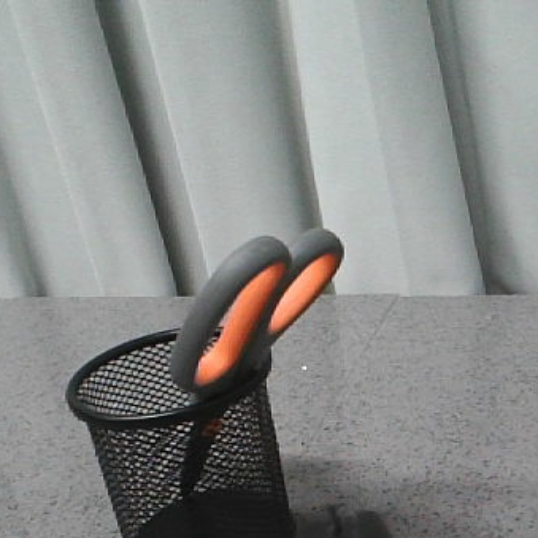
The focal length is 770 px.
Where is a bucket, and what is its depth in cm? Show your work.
Position in the image: (186, 467)
Edge pixels: (109, 492), (273, 433)
Size in pixels = sqrt((273 - 109)^2 + (492 - 433)^2) = 174 px
True size: about 7.4 cm
Distance = focal length * true size / size in pixels = 770 * 7.4 / 174 = 32.7 cm
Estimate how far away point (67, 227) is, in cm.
74.0
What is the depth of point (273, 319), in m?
0.31
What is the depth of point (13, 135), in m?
0.72
